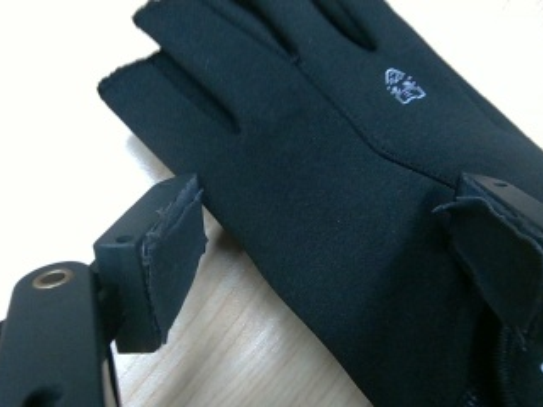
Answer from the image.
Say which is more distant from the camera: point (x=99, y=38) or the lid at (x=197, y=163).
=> not in view
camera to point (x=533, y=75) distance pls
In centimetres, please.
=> 15.4 cm
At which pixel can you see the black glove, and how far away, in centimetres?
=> (x=348, y=153), 10.4 cm
